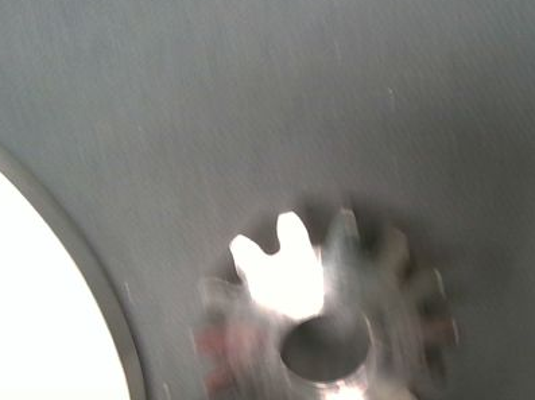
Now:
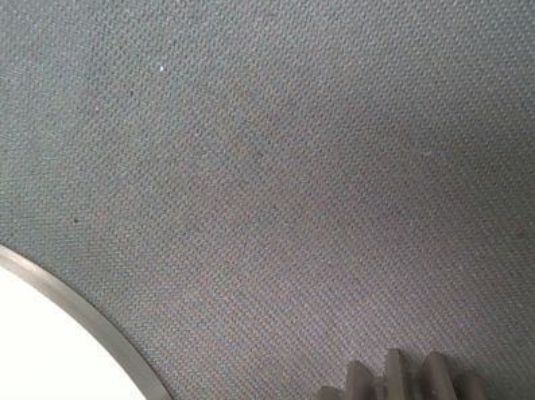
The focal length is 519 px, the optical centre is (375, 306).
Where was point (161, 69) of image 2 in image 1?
out of view
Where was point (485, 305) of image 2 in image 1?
[414, 143]
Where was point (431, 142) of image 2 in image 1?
out of view
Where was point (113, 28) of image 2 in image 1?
out of view
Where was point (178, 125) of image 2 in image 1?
out of view
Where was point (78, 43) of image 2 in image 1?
out of view
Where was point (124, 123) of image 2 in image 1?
out of view
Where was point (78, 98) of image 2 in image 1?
out of view
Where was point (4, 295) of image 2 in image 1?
out of view
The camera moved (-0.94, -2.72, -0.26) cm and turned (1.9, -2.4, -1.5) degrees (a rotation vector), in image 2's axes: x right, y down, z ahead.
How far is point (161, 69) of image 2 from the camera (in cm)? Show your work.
Same point in image 1: out of view, so can't triangulate
Estimated depth ≈ 8.9 cm
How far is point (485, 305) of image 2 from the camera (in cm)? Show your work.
Same point in image 1: (414, 143)
Lens distortion: small
With the camera's turn undone = (414, 143) rotated by (-1.9, 2.4, 1.5) degrees = (439, 162)
Shift in y = 162 - 305 = -143 px
Pixels from centre = 162 - 306 = -144 px
Depth = (focal length × move down - pixels from centre × move ahead) / shift = (519 × (-2.72) - (-144) × (-0.26)) / (-143) = (-1411.68 - 37.44) / (-143) = -1449.12 / (-143) = 10.1 cm
